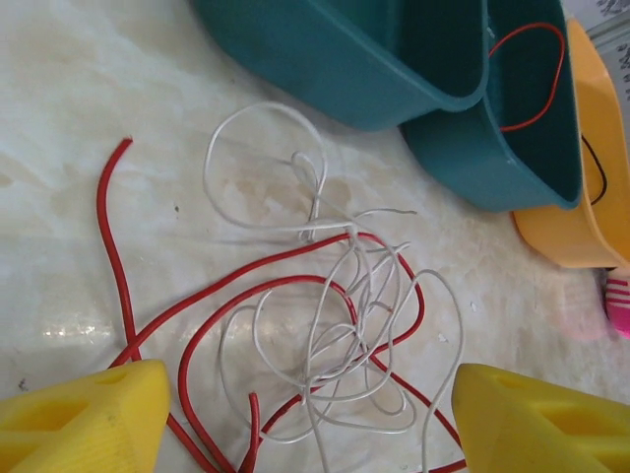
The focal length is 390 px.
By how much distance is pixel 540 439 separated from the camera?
61 mm

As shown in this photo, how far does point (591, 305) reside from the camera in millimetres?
469

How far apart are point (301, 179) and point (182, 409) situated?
0.403ft

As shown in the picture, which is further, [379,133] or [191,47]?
[379,133]

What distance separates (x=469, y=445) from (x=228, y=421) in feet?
0.345

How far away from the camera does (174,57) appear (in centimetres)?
17.2

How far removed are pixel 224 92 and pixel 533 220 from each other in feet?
0.973

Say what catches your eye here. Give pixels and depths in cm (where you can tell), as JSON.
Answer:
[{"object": "table", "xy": [79, 99], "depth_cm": 14.5}, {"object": "whitish cable", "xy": [258, 118]}]

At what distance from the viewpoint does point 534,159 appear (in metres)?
0.337

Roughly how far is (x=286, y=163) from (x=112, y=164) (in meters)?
0.086

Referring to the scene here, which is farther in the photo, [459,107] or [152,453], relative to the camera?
[459,107]

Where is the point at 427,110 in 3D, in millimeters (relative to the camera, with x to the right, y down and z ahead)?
(60, -65, 194)

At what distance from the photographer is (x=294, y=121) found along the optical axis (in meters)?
0.212

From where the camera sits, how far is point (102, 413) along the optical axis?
0.067 m

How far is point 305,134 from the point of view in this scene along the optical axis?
0.707 feet

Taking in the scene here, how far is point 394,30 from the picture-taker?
273mm

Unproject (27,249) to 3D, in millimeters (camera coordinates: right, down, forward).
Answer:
(-93, 3, 127)

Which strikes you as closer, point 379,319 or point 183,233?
point 183,233
